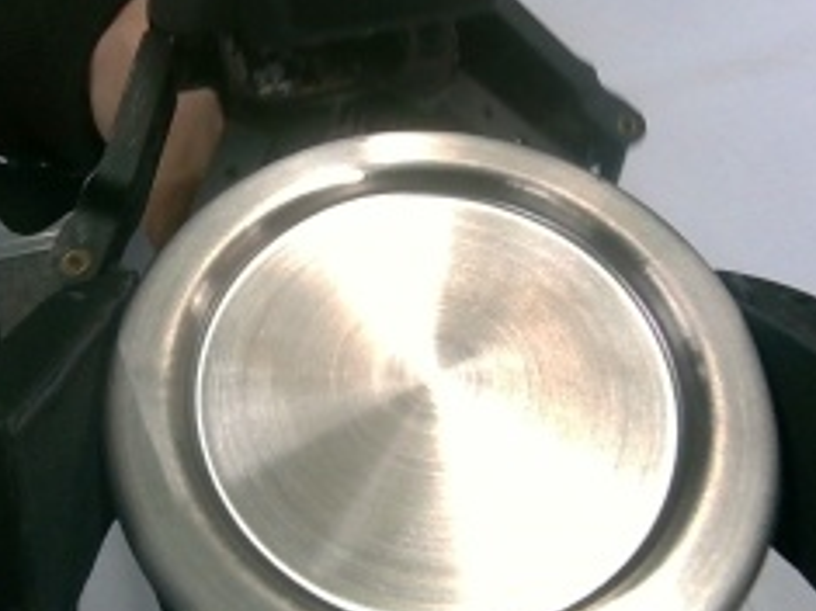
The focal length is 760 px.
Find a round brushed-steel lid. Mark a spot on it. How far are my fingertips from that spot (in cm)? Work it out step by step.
Where the fingertips would meet: at (412, 317), depth: about 11.2 cm
Round brushed-steel lid: at (442, 456), depth: about 7.3 cm
Forward = object depth - fingertip depth = 7.3 - 11.2 = -3.9 cm
Right of the fingertips: about 0.0 cm
Down from the fingertips: about 1.1 cm
Total distance = sqrt(forward^2 + right^2 + down^2) = sqrt((-3.9)^2 + 0.0^2 + 1.1^2) = 4.1 cm
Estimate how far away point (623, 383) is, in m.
0.077
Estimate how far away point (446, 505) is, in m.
0.071
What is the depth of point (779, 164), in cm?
36.4
